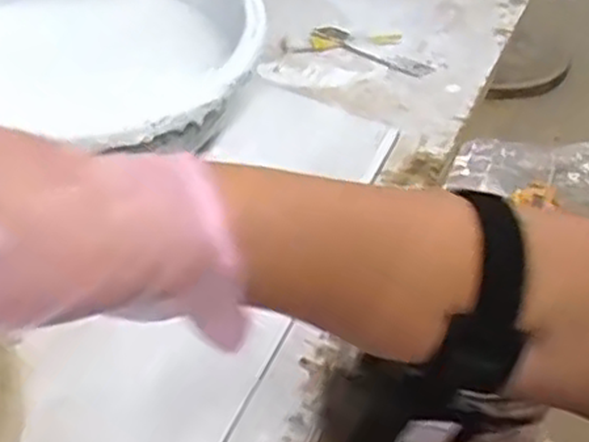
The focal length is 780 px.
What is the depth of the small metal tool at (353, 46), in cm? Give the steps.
Edges: (282, 39), (434, 69)
Physical size across the view ≈ 12.8 cm
Size in the image = √((434 - 282)² + (69 - 39)²) = 155 px
Distance from the camera = focal length × physical size / size in the image = 780 × 12.8 / 155 = 64.4 cm
